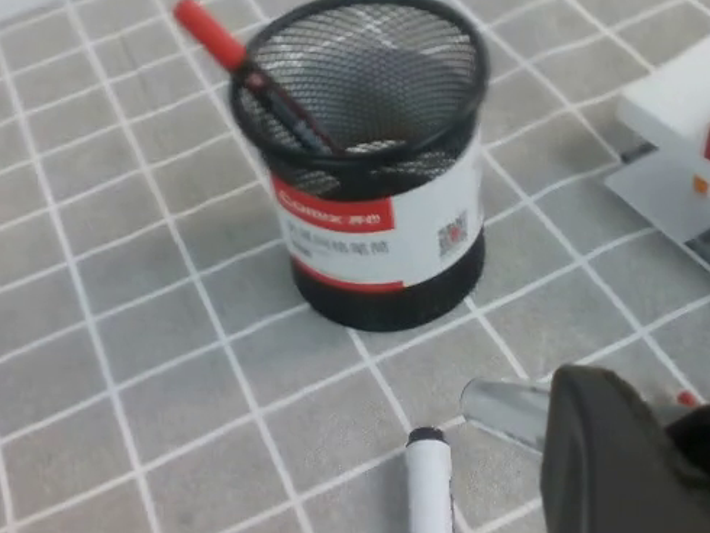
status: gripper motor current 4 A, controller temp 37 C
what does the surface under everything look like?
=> It's a grey surface with a grid of white lines, like tiles.
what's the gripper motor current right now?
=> The gripper motor current is 4 A.
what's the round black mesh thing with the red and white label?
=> It's a mesh pen holder.
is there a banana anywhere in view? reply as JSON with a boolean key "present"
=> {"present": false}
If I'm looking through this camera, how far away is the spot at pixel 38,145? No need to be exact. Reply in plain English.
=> The spot at pixel 38,145 sits about 46 cm away.
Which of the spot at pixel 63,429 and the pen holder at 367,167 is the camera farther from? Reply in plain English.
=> The spot at pixel 63,429 sits farther back.
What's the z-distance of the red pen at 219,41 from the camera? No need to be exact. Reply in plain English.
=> 29 cm.
